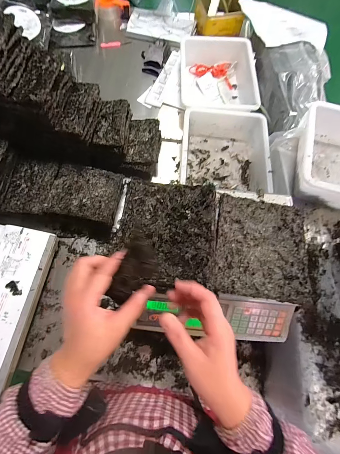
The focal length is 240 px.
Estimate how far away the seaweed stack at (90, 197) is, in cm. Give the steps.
Endpoints: (50, 189), (117, 209)
Real size ≈ 21.9 cm
Apparent size = √((117 − 50)² + (209 − 189)²) = 70 px
Distance from the camera = focal length × real size ÷ apparent size = 240 × 21.9 ÷ 70 = 75.1 cm
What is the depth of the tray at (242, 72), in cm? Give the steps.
Endpoints: (180, 73), (256, 74)
Real size ≈ 30.6 cm
Apparent size = √((256 − 180)² + (74 − 73)²) = 76 px
Distance from the camera = focal length × real size ÷ apparent size = 240 × 30.6 ÷ 76 = 96.6 cm
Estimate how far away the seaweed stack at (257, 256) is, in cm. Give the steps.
Endpoints: (261, 201), (261, 298)
Real size ≈ 19.1 cm
Apparent size = 298 − 201 = 97 px
Distance from the camera = focal length × real size ÷ apparent size = 240 × 19.1 ÷ 97 = 47.3 cm
